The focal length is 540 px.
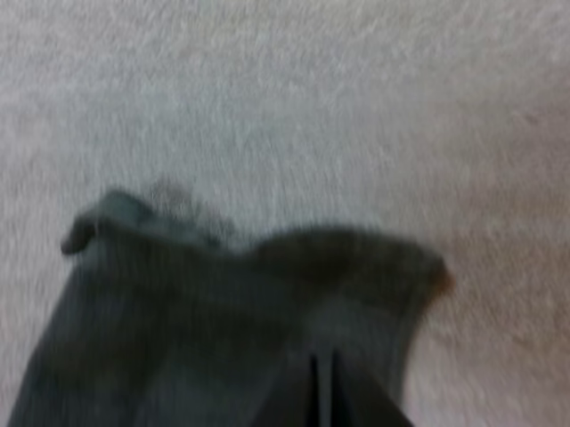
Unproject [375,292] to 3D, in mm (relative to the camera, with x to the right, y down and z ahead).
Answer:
(47, 40, 304)

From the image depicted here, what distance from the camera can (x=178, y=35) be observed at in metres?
0.37

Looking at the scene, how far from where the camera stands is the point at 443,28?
1.092 ft

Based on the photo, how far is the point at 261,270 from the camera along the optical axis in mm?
317

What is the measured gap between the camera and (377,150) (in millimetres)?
325

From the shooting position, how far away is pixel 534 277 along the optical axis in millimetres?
297

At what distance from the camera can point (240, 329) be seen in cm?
30.9

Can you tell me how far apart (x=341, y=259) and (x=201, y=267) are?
0.273 ft

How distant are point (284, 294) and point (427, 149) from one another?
0.12 m

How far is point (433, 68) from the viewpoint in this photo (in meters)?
0.33

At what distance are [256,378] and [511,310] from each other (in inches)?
5.62

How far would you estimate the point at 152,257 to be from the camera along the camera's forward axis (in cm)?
32.9

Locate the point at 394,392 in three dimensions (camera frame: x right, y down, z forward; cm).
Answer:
(5.5, 9.2, 29.2)

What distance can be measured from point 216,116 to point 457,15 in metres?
0.16

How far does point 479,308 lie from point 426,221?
0.06 metres

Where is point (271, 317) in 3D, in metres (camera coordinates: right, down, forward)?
(-0.011, 0.054, 0.306)

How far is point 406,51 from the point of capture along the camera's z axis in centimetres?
33.4

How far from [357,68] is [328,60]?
0.02 metres
